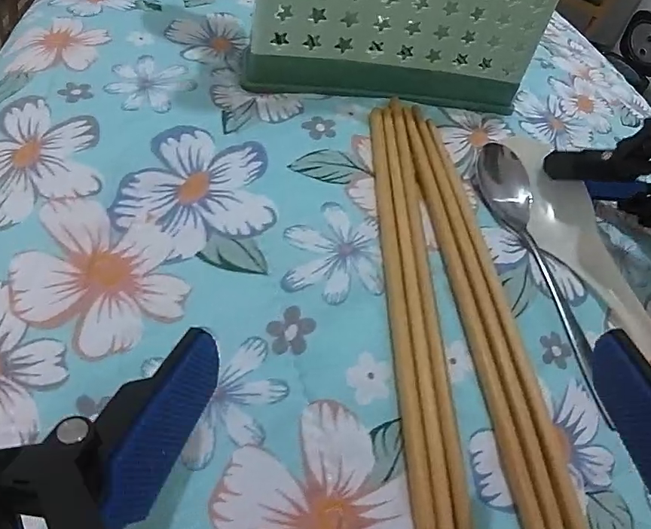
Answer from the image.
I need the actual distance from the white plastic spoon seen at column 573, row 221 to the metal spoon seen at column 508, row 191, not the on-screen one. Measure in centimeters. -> About 4 cm
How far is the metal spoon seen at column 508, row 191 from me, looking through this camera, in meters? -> About 0.23 m
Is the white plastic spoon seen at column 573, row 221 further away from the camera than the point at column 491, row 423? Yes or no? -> Yes
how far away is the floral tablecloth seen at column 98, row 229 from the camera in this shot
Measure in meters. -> About 0.17 m
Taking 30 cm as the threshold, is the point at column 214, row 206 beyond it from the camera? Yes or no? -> No
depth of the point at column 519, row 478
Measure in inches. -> About 6 in
